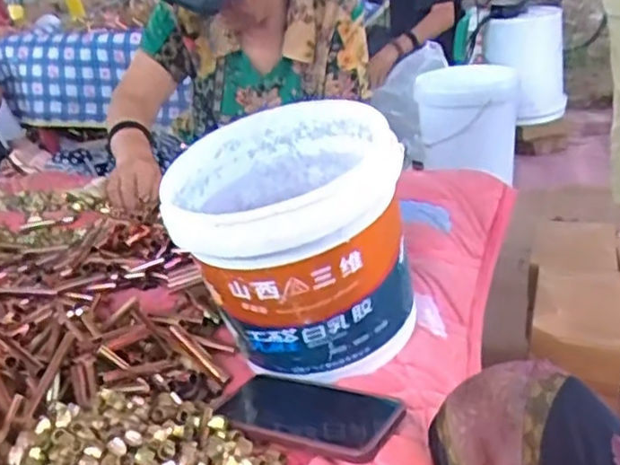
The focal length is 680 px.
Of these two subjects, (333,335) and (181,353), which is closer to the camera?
(333,335)

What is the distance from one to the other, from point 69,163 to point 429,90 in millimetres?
1532

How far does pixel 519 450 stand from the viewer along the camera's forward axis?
0.447 metres

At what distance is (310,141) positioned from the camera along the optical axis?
2.381ft

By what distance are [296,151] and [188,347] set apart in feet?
0.768

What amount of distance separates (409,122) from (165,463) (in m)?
2.184

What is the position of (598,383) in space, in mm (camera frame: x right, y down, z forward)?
(415, 218, 991)

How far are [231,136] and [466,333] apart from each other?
0.338 metres

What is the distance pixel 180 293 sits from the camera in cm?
80.2

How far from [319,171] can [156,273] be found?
0.270 metres

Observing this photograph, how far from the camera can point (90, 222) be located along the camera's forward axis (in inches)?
41.66

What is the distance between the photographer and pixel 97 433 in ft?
1.741

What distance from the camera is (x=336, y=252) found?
1.819 feet

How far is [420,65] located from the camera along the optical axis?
9.176ft

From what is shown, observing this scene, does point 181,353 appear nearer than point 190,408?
No

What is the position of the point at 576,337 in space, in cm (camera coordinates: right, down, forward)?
(38.2, 15.1, 98.7)

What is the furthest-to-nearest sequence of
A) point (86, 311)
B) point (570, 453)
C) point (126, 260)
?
point (126, 260) > point (86, 311) > point (570, 453)

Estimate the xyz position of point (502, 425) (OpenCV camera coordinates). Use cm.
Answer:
(12.7, 12.7, 45.3)

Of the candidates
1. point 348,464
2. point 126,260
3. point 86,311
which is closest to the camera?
point 348,464

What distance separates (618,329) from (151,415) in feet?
2.357

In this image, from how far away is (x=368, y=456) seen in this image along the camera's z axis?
1.665ft

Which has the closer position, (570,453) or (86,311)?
(570,453)

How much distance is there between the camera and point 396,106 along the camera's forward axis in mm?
2791
